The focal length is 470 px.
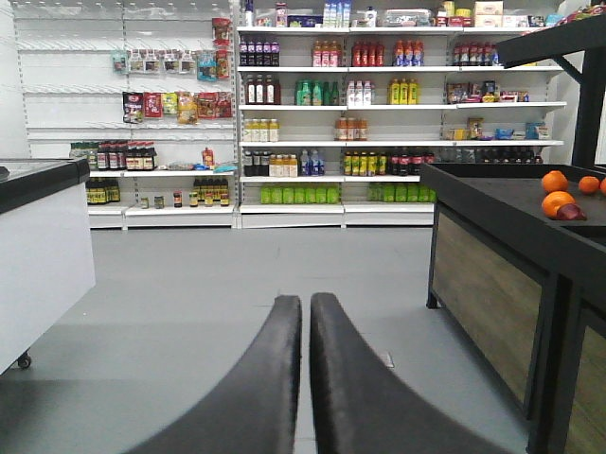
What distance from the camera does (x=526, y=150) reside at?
4001 mm

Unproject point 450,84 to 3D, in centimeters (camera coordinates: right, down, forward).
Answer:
(127.4, -108.0, 399.8)

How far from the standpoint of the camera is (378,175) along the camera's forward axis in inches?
156.50

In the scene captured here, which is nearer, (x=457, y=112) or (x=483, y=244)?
(x=483, y=244)

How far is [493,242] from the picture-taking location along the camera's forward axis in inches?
63.94

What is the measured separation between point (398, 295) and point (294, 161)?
5.558 feet

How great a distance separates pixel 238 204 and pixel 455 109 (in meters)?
2.008

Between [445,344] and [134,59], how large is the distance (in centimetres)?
332.4

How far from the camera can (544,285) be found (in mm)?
1298

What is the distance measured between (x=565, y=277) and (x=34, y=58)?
4243 millimetres

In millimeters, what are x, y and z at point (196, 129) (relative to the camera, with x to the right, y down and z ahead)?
(-897, -717, 4073)

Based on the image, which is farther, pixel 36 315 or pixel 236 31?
pixel 236 31

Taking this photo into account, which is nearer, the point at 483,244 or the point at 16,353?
the point at 16,353

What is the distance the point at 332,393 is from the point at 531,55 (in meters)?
2.247

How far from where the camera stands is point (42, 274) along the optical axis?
147.4 cm

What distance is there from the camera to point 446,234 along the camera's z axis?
2.126 m

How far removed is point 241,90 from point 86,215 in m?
2.417

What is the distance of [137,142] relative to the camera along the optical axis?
13.221ft

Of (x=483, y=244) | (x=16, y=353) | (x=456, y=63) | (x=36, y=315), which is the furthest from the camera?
(x=456, y=63)

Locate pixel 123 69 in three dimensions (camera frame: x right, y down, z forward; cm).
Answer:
(-147.5, -119.2, 395.8)

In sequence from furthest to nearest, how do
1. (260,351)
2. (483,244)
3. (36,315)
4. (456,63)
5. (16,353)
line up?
(456,63) → (483,244) → (36,315) → (16,353) → (260,351)

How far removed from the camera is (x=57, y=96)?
4017mm

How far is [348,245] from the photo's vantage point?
344.8 cm
